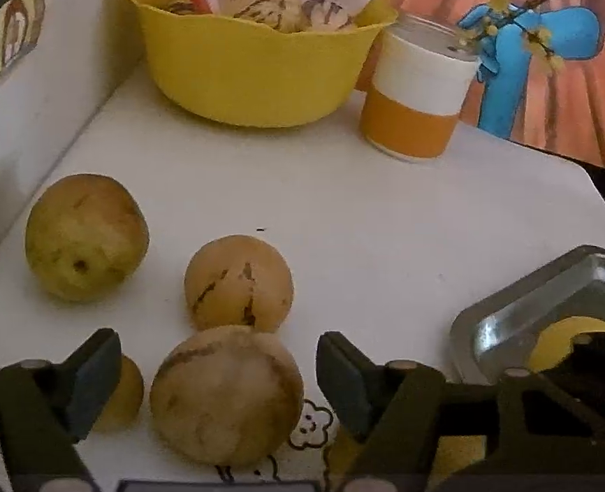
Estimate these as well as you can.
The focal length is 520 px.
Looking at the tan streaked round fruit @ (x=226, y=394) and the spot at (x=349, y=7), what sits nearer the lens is the tan streaked round fruit @ (x=226, y=394).
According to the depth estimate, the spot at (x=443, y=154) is 44 cm from the camera.
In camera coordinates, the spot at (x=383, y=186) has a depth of 36 cm.
